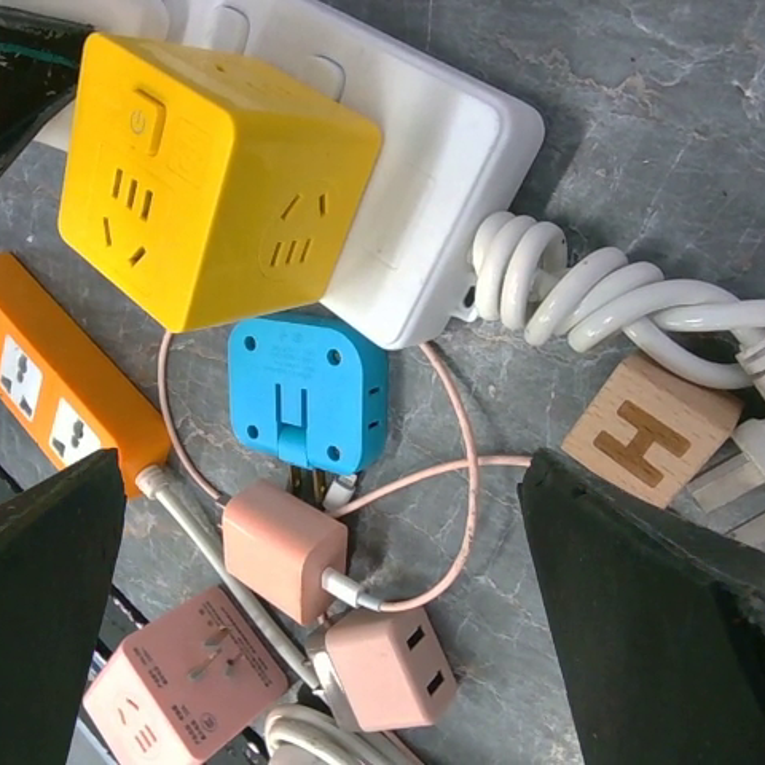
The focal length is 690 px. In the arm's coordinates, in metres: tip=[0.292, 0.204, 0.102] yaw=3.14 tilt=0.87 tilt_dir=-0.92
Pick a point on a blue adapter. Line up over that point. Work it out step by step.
Blue adapter: pixel (308, 391)
Where the gripper would land: (496, 380)
Gap right in the picture: about -0.066 m
Gap up in the picture: about -0.010 m
Picture right, in the arm's axes = (cos(yaw), sin(yaw)) = (cos(3.14), sin(3.14)) = (-1.000, 0.002)
Picture up, in the arm's axes = (-sin(yaw), cos(yaw)) = (-0.002, -1.000)
Move = gap right * picture right + gap up * picture up = -0.066 * (-1.000, 0.002) + (-0.010) * (-0.002, -1.000) = (0.066, 0.010) m
New position = tip + move = (0.292, 0.204) + (0.066, 0.010) = (0.358, 0.214) m
Length of the move = sqrt(0.066^2 + 0.010^2) = 0.067 m
Lined up to begin with (within 0.02 m)? 0.067 >= 0.02, so no
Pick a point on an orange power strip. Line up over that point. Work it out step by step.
Orange power strip: pixel (48, 375)
Where the gripper would land: (496, 380)
Gap right in the picture: about -0.213 m
Gap up in the picture: about -0.021 m
Picture right, in the arm's axes = (cos(yaw), sin(yaw)) = (cos(3.14), sin(3.14)) = (-1.000, 0.002)
Picture up, in the arm's axes = (-sin(yaw), cos(yaw)) = (-0.002, -1.000)
Move = gap right * picture right + gap up * picture up = -0.213 * (-1.000, 0.002) + (-0.021) * (-0.002, -1.000) = (0.213, 0.021) m
New position = tip + move = (0.292, 0.204) + (0.213, 0.021) = (0.505, 0.225) m
Length of the move = sqrt(0.213^2 + 0.021^2) = 0.214 m
Lined up to begin with (within 0.02 m)? 0.214 >= 0.02, so no
